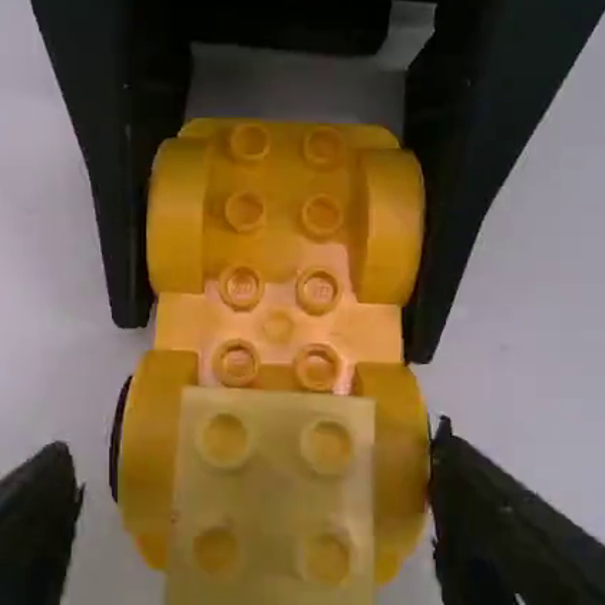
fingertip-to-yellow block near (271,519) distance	1.1 cm.
